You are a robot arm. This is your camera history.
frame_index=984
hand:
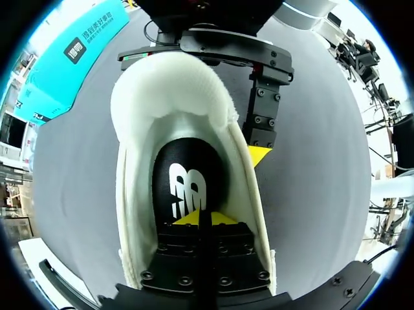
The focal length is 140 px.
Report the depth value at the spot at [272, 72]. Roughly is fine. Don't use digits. seven centimetres
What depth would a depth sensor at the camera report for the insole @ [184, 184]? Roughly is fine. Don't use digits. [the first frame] ten centimetres
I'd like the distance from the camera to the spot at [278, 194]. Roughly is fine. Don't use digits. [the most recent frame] thirteen centimetres
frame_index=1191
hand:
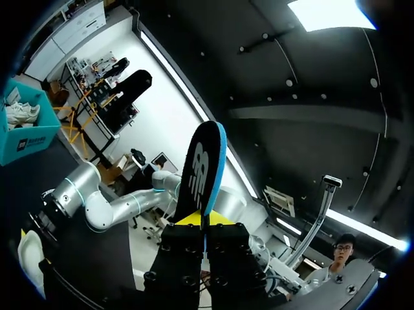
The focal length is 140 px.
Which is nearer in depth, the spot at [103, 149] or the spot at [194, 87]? the spot at [103, 149]
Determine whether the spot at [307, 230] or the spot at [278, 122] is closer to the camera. the spot at [278, 122]
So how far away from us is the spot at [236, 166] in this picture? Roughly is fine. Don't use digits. three hundred eighty-two centimetres
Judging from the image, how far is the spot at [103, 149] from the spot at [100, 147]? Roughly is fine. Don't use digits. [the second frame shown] twenty centimetres
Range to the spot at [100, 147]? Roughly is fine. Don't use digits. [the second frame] two hundred forty centimetres
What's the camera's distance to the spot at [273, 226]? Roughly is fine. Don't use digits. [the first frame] thirteen centimetres
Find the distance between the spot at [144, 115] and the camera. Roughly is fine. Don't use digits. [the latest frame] two hundred seventy-four centimetres
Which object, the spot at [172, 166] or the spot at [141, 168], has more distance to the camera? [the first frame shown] the spot at [172, 166]
